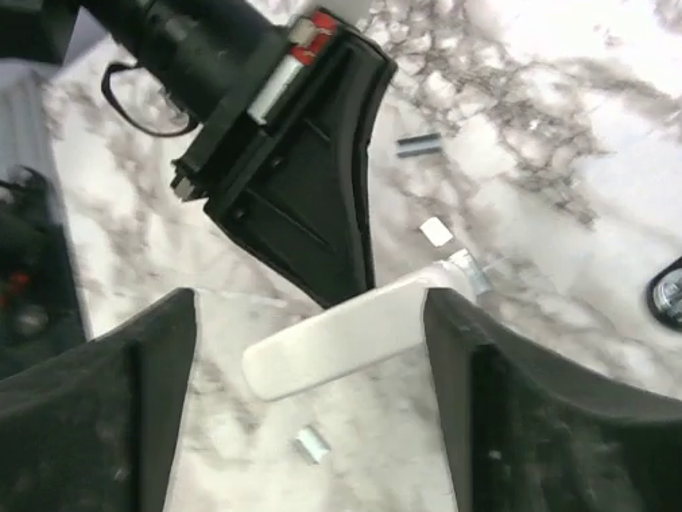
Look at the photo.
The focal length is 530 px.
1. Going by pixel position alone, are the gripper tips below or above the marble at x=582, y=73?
below
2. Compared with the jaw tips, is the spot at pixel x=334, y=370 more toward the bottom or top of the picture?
bottom
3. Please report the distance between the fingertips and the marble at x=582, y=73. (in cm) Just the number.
32.7
